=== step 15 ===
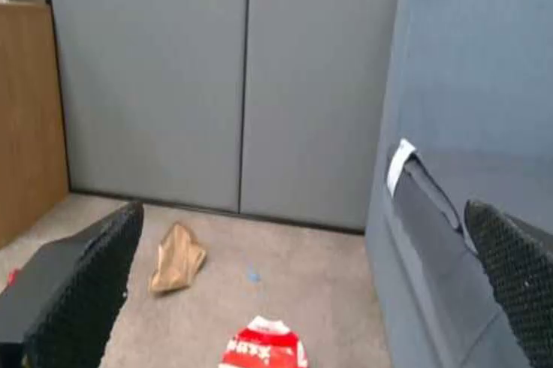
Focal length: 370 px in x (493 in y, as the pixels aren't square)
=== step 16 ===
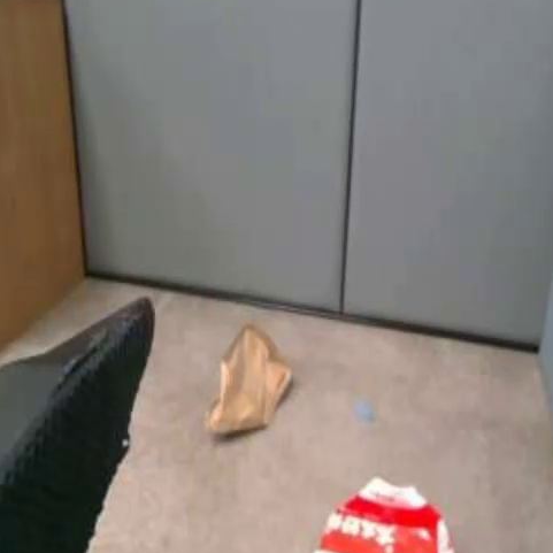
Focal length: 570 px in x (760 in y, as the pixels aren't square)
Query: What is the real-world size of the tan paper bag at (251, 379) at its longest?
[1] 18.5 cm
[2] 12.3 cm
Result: 1
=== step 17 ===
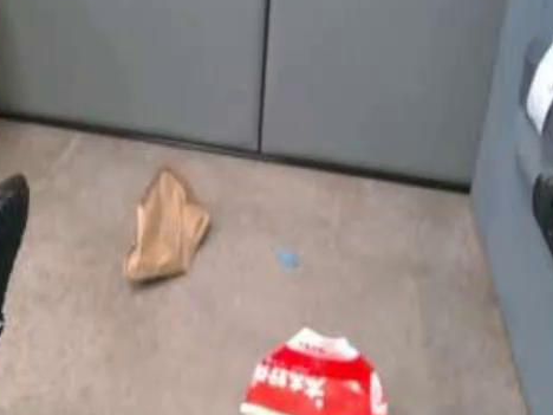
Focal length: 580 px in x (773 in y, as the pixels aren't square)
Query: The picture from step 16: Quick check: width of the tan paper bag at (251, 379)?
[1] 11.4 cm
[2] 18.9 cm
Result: 1
